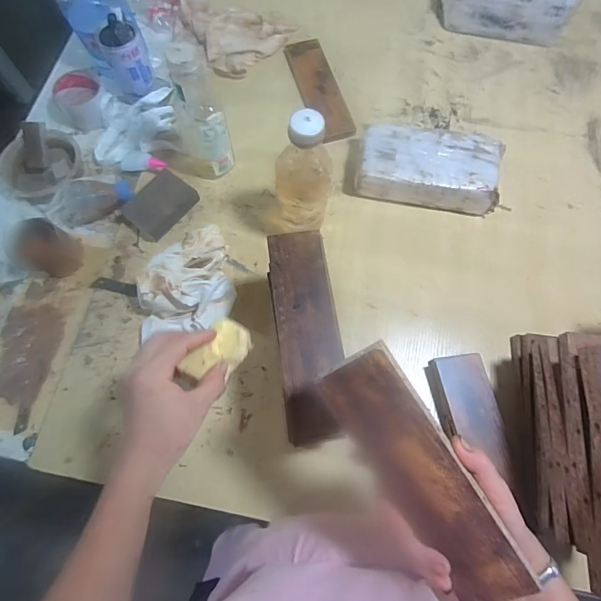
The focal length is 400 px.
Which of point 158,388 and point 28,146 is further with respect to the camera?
point 28,146

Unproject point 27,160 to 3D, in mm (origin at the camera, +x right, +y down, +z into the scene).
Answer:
(-444, -228, 653)

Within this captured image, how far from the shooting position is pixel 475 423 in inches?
19.61

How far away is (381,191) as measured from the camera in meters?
0.614

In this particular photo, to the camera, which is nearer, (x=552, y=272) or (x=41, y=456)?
(x=41, y=456)

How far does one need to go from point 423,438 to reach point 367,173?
16.63 inches

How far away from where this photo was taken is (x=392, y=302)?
57.7cm

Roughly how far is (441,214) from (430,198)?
1.37 inches

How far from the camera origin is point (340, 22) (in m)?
0.763

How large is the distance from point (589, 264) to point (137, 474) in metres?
0.670

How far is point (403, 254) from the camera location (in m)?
0.599

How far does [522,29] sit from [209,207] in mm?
635

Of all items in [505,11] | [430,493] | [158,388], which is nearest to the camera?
[430,493]

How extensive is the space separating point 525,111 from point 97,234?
0.744m

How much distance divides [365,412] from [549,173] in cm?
57.3

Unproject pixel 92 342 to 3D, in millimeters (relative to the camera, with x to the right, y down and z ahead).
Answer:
(-295, 60, 571)

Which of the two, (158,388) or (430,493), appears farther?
(158,388)

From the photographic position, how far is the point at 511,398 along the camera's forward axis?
1.757ft

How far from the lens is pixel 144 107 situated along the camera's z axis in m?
0.678

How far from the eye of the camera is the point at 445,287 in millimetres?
588

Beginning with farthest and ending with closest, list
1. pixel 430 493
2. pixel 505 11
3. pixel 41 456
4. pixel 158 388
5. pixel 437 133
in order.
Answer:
1. pixel 505 11
2. pixel 437 133
3. pixel 41 456
4. pixel 158 388
5. pixel 430 493

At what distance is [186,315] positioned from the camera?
571mm

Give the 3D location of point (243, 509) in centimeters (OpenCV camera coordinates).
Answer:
(-7.1, 26.1, 50.0)
